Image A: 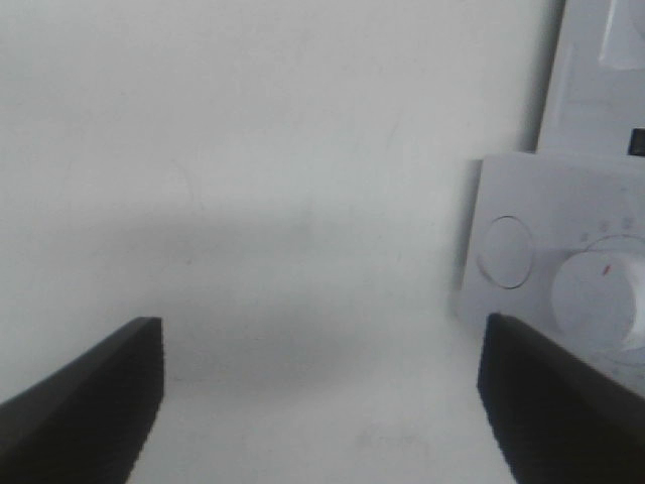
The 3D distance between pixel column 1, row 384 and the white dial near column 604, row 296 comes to 248 millimeters.
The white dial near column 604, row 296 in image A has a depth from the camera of 185 millimeters.
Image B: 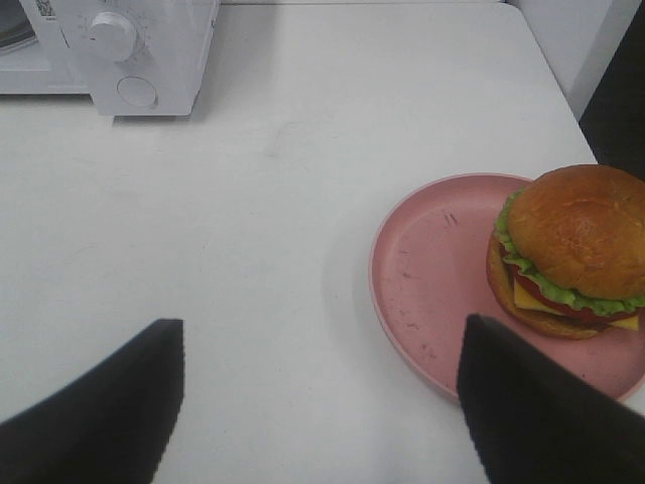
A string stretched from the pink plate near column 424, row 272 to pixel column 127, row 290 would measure 238 millimeters.
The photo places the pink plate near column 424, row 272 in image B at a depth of 407 millimeters.
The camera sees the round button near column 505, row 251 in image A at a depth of 254 millimeters.
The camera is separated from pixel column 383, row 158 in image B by 495 millimeters.
